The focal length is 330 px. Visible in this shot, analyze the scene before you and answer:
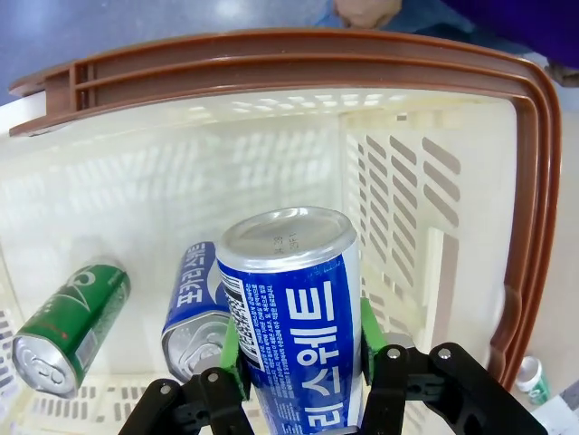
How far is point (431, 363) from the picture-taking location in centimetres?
9.8

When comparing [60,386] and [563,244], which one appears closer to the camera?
[60,386]

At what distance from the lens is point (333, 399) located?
11.4 centimetres

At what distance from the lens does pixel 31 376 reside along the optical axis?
0.143 meters

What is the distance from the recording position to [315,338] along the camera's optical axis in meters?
0.105

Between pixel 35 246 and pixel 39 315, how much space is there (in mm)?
108

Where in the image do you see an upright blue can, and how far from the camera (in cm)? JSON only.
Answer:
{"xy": [294, 309], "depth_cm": 10.2}

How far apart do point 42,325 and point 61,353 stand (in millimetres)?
22

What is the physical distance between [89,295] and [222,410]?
16.4cm

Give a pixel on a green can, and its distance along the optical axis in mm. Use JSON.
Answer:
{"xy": [68, 327], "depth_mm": 161}

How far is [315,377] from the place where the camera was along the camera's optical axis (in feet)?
0.359

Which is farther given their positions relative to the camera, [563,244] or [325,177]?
[563,244]

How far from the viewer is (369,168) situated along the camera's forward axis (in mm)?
236

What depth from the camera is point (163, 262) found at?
0.260 meters

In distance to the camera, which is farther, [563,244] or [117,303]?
[563,244]

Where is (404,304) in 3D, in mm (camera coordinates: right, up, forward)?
(80, -53, 203)

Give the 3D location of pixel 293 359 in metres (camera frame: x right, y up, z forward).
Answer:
(0.003, -0.047, 0.107)

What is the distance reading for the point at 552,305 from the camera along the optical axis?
1.376ft

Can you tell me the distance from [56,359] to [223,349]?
11.2cm

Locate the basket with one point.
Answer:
(272, 68)
